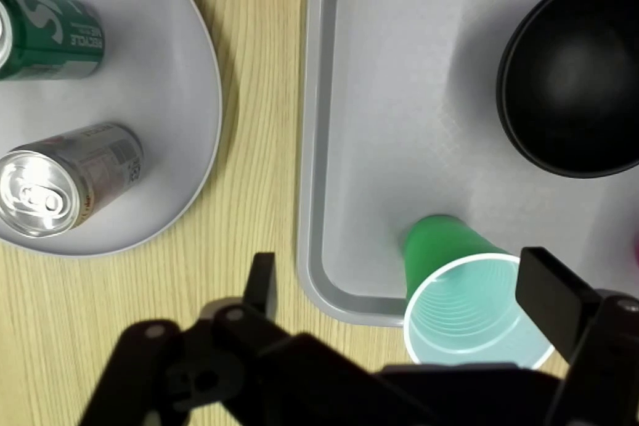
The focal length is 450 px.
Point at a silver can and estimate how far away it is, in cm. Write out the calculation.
Location: (63, 174)
Edge pixels: (55, 136), (80, 223)
Span in pixels = √((80 − 55)² + (223 − 136)²) = 91 px
Real span ≈ 5.7 cm
Depth = focal length × real span ÷ span in pixels = 450 × 5.7 ÷ 91 = 28.2 cm
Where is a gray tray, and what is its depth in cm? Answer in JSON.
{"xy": [411, 156], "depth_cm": 35.4}
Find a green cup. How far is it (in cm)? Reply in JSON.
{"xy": [469, 325], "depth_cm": 32.4}
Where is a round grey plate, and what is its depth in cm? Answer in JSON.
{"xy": [151, 91], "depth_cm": 34.5}
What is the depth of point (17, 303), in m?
0.41
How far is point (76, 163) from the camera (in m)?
0.27
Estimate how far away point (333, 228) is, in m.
0.38
